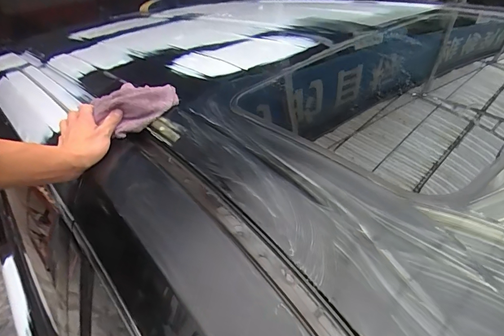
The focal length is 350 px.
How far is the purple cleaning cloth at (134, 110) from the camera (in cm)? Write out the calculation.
Edges: (98, 123), (172, 85)
Physical size ≈ 15.3 cm
Apparent size = √((172 - 98)² + (123 - 85)²) = 83 px
Depth = focal length × physical size / apparent size = 350 × 15.3 / 83 = 64.5 cm
